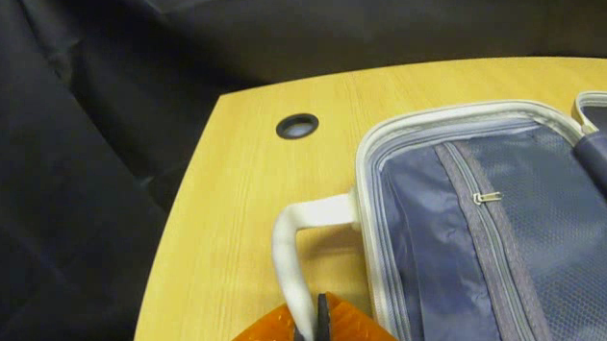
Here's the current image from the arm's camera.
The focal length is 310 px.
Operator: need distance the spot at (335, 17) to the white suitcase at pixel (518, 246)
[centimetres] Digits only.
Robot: 38.6
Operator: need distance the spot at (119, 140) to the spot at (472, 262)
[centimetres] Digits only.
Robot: 55.2
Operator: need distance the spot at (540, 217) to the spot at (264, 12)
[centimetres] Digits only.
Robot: 41.7
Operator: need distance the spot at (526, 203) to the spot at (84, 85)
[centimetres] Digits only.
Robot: 58.9
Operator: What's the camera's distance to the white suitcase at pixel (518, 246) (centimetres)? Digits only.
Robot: 14.6
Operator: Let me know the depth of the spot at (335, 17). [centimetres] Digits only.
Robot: 37.7
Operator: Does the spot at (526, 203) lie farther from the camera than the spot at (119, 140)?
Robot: no
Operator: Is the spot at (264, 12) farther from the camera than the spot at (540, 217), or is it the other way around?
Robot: spot at (264, 12)
